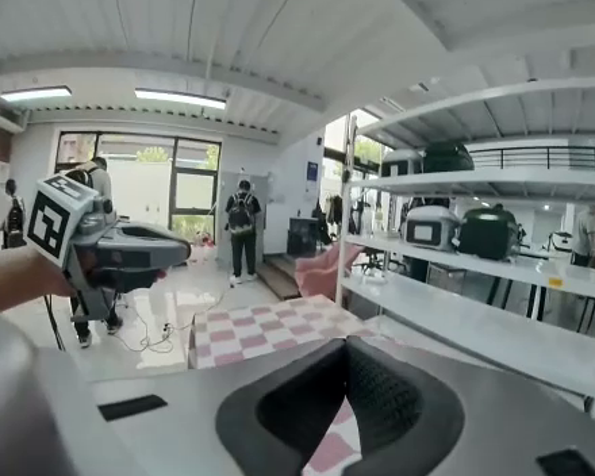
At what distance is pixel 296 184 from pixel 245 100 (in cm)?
223.1

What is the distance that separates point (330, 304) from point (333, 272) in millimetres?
1166

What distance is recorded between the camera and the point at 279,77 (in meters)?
2.263

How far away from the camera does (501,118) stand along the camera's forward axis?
69.6cm

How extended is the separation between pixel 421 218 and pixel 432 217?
0.235ft

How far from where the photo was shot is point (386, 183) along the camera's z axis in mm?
1206

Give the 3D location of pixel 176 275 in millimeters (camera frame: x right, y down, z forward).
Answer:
(-2115, 631, 3446)

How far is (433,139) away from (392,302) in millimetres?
1317

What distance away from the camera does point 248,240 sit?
343.3cm

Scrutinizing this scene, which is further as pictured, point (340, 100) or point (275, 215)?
point (275, 215)

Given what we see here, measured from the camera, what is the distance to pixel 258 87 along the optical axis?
2301 millimetres

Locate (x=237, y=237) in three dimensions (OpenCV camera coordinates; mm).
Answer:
(-972, -10, 3356)

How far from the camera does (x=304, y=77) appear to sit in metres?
2.212

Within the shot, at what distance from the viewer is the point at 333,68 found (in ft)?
6.363

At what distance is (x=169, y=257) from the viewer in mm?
232

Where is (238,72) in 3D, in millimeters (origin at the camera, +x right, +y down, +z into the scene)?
(-826, -2005, 2150)

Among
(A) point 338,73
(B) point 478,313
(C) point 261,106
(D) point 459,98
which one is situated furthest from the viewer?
(C) point 261,106

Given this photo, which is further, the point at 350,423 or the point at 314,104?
the point at 314,104

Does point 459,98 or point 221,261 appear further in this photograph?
point 221,261

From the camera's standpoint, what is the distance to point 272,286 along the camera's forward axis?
9.935 ft

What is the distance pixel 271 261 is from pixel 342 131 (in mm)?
4028

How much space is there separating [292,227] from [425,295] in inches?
143.58

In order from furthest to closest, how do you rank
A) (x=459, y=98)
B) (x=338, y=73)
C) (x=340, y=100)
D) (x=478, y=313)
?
(x=340, y=100) → (x=338, y=73) → (x=478, y=313) → (x=459, y=98)
